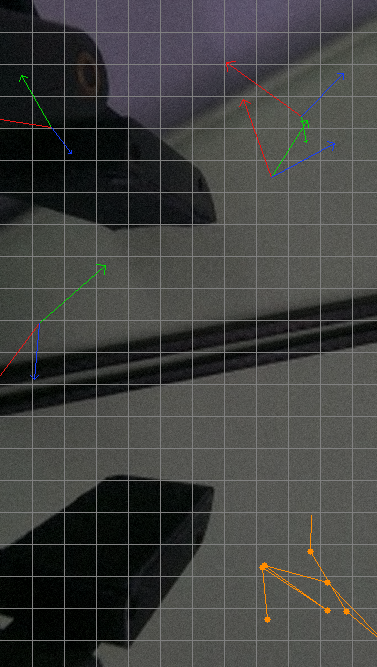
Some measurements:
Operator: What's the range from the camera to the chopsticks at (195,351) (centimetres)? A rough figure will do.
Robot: About 15 centimeters from the camera.
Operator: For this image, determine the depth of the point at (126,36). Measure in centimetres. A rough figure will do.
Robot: I'd estimate 11 centimeters.
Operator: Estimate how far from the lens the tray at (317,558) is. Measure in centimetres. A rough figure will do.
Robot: It's roughly 21 centimeters from the lens.
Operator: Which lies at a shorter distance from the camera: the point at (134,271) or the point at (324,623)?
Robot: The point at (134,271), it seems.
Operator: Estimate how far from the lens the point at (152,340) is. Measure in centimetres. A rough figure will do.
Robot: Somewhere near 14 centimeters.
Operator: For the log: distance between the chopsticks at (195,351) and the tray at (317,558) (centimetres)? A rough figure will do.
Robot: Straight line: 12 centimeters.
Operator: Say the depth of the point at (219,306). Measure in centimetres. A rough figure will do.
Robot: Estimated at 14 centimeters.
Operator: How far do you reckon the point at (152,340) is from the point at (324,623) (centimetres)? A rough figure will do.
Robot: They're about 17 centimeters apart.
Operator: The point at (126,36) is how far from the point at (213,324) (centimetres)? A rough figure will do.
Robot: ~8 centimeters
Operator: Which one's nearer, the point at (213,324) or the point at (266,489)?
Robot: Looks like the point at (213,324).
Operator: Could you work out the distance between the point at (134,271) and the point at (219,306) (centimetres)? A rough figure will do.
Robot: Approximately 3 centimeters.
